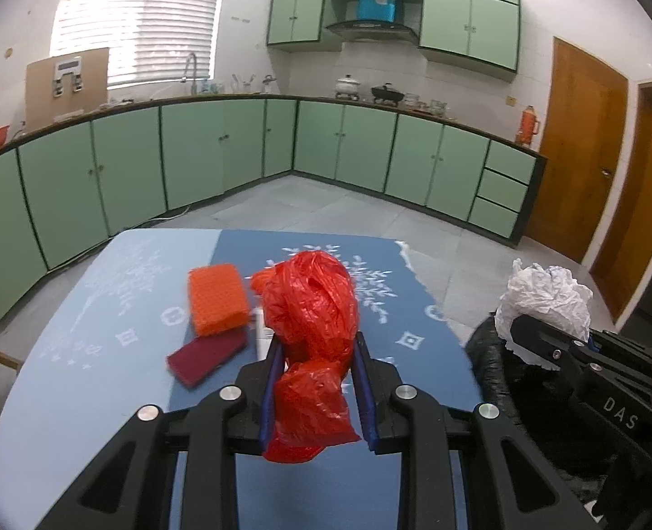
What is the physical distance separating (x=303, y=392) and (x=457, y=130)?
207.4 cm

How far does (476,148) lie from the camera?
162.7 cm

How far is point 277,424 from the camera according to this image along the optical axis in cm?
8.3

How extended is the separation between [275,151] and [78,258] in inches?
67.38

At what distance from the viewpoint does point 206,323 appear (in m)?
0.252

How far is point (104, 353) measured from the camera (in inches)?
8.84

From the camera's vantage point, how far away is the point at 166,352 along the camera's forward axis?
250mm

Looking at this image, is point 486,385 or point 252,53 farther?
point 252,53

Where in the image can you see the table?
(91, 391)

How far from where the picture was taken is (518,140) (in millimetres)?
1476

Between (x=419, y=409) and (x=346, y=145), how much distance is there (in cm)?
230.8

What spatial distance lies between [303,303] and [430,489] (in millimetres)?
75

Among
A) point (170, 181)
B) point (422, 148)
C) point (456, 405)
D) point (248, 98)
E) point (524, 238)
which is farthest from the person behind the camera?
point (524, 238)

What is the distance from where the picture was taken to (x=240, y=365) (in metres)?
0.255

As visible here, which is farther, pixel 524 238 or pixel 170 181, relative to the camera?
pixel 524 238

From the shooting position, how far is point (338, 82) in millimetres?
2062

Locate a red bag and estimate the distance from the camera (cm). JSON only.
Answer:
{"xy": [313, 314], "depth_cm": 10.0}

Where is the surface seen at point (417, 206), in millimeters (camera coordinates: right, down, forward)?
(717, -460, 2065)

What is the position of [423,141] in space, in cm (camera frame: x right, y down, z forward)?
(72.2, -90.6, 181.0)
